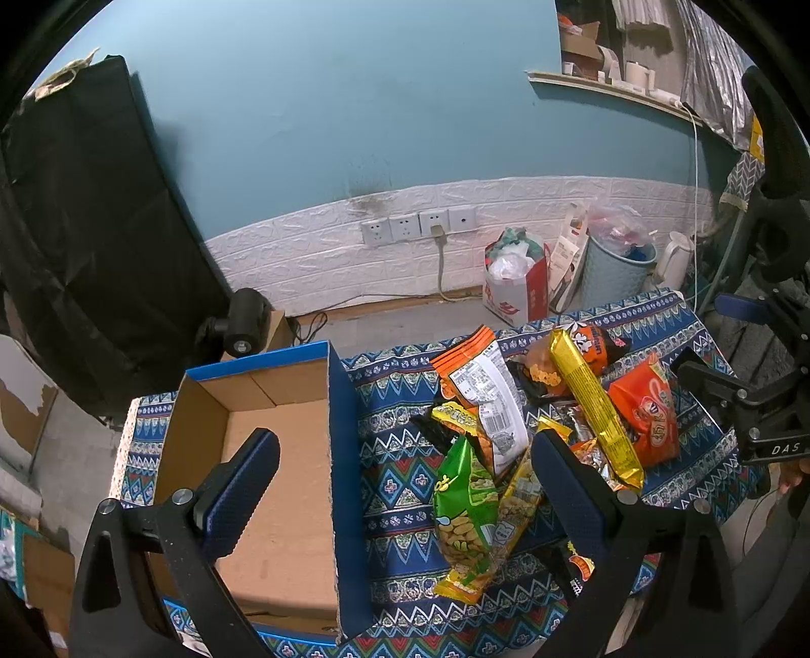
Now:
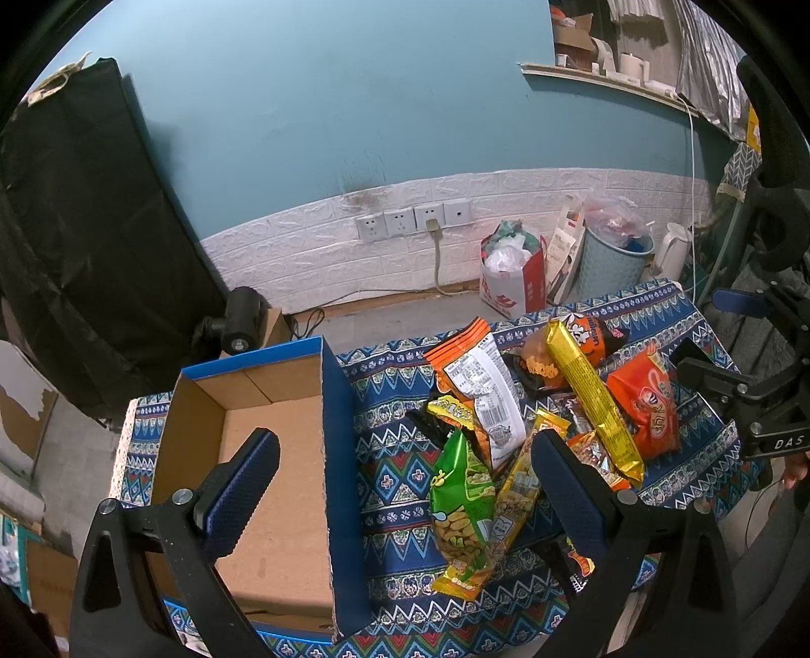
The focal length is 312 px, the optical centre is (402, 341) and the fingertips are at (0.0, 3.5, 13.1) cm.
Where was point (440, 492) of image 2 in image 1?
[444, 497]
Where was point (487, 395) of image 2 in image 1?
[491, 402]
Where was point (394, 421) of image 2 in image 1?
[398, 427]
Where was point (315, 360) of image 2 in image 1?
[321, 365]
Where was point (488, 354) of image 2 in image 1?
[493, 362]
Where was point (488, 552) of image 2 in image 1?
[490, 556]
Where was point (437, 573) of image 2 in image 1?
[439, 576]
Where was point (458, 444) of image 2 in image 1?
[463, 450]
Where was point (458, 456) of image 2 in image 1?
[463, 461]
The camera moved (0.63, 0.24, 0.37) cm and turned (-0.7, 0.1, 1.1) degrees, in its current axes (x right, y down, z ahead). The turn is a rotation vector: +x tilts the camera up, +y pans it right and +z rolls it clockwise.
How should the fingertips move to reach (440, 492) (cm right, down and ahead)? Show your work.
Same point in image 1: (444, 497)
Lens distortion: small
Without the rotation = (444, 497) rotated by (0.7, -0.1, -1.1) degrees = (446, 491)
Disparity in x = 446 - 440 = 6 px, too small to triangulate
Depth by eye ≈ 24.4 cm
Right of the camera ≈ 3.3 cm
Down from the camera ≈ 13.0 cm
From the fingertips = (right, down, depth) - fingertips = (3.3, 13.0, 24.4) - (0.0, 3.5, 13.1) = (3.3, 9.5, 11.3) cm
Between the fingers? no
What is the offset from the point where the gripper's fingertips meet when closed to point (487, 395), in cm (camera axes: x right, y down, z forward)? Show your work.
Same point in image 1: (491, 402)
Lens distortion: small
Without the rotation = (491, 402) rotated by (0.7, -0.1, -1.1) degrees = (491, 396)
Disparity in x = 491 - 487 = 4 px, too small to triangulate
Depth by eye ≈ 28.8 cm
Right of the camera ≈ 8.1 cm
Down from the camera ≈ 5.2 cm
From the fingertips = (right, down, depth) - fingertips = (8.1, 5.2, 28.8) - (0.0, 3.5, 13.1) = (8.1, 1.7, 15.7) cm
Between the fingers? no
